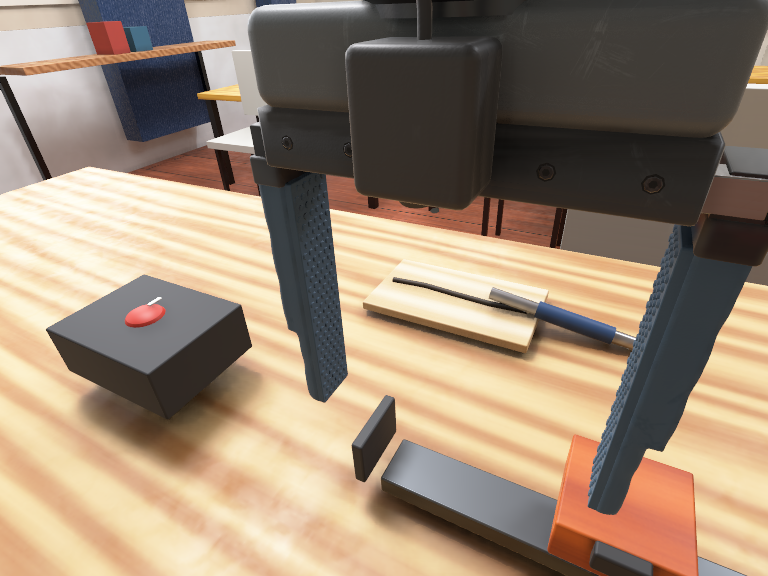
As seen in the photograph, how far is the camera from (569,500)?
28.3 cm

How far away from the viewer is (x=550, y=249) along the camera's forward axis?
73.8 centimetres

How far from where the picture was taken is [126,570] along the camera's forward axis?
343 millimetres

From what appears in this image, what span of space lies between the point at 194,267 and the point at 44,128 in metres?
3.30

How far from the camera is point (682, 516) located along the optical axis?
0.27 m

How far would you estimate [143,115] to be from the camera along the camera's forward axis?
3471 millimetres

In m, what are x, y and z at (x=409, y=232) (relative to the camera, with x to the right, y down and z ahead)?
(0.047, -0.101, 0.816)

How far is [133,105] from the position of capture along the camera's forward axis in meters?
3.38

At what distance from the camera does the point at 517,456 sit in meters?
0.41

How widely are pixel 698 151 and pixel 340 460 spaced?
388 millimetres

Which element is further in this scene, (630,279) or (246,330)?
(630,279)

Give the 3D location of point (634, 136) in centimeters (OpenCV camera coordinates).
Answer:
(5.6, -3.4, 10.1)

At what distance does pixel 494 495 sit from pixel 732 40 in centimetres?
34.1

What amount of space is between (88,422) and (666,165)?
1.812ft

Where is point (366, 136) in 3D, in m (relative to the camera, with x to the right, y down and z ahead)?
(-0.004, -0.037, 0.108)

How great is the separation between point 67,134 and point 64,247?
10.266 ft

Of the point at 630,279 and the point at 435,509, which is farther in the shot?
the point at 630,279

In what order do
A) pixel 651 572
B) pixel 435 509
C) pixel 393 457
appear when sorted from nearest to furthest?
pixel 651 572 → pixel 435 509 → pixel 393 457

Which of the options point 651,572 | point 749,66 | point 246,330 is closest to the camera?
point 749,66

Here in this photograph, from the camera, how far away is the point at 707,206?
0.359 ft

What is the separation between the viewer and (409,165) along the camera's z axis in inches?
4.18

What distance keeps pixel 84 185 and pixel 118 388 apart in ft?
2.98

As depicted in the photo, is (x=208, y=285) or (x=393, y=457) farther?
(x=208, y=285)
